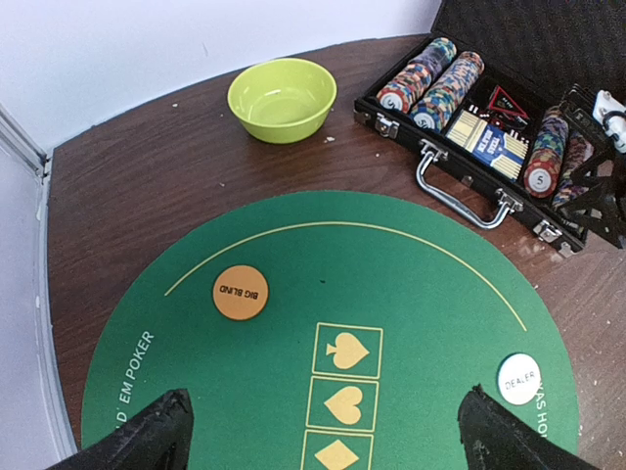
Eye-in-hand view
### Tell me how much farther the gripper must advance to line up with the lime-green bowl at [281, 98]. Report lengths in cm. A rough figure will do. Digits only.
33

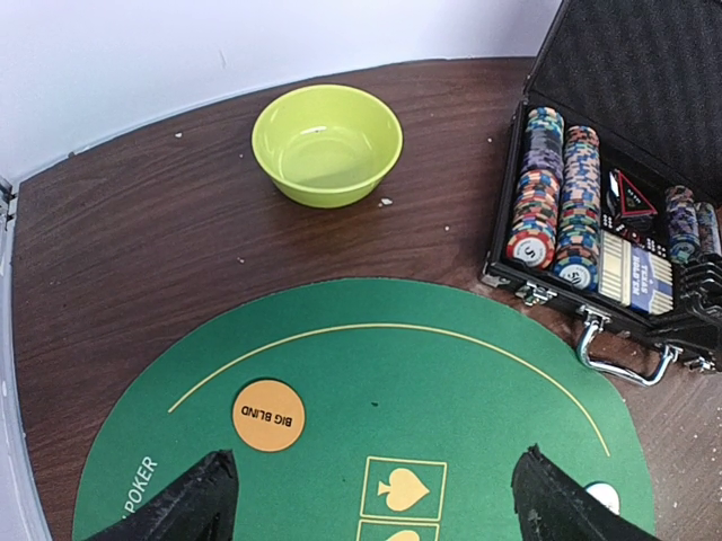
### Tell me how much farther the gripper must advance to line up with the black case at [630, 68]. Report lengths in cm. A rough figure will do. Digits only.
27

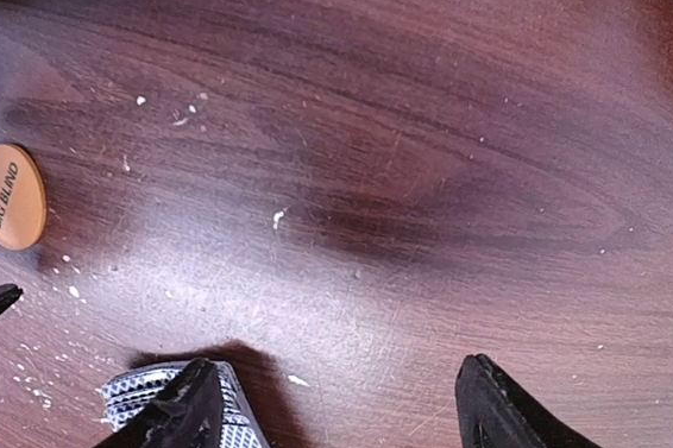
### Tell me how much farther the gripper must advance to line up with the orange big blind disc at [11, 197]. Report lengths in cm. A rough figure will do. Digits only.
6

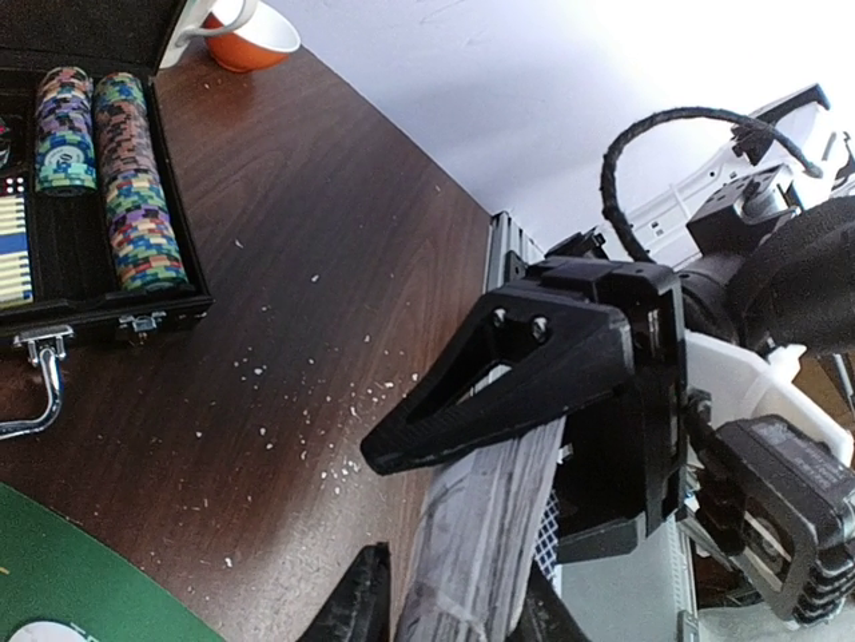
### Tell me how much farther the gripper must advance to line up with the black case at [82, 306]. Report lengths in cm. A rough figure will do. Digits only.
10

